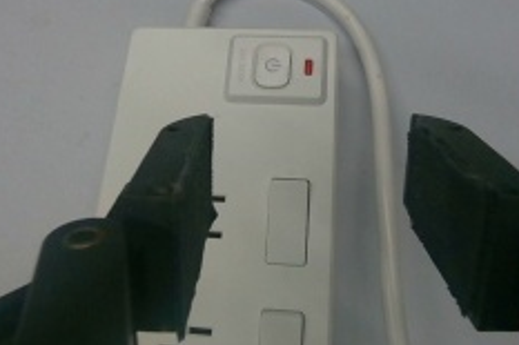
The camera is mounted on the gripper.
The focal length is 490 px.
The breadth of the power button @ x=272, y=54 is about 14 mm.
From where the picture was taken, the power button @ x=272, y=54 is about 186 mm away.
